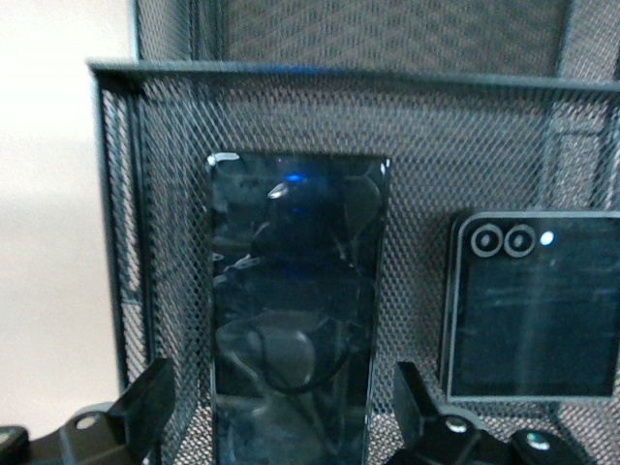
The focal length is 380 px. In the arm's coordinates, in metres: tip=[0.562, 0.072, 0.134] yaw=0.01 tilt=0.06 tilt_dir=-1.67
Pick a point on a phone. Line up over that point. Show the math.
Phone: at (533, 312)
Going straight down, the gripper lands at: (287, 370)
Offset right in the image ~ 0.100 m
Offset up in the image ~ 0.029 m
Image right, in the arm's axes = (cos(yaw), sin(yaw)) = (cos(0.01), sin(0.01)) = (1.000, 0.010)
Image up, in the arm's axes = (-sin(yaw), cos(yaw)) = (-0.010, 1.000)
Move = offset right * image right + offset up * image up = 0.100 * (1.000, 0.010) + 0.029 * (-0.010, 1.000) = (0.100, 0.030) m
Goal = tip + move = (0.562, 0.072) + (0.100, 0.030) = (0.662, 0.102) m
Distance to move = sqrt(0.100**2 + 0.030**2) = 0.104 m
Lined up before moving (within 0.02 m)? 0.104 >= 0.02, so no
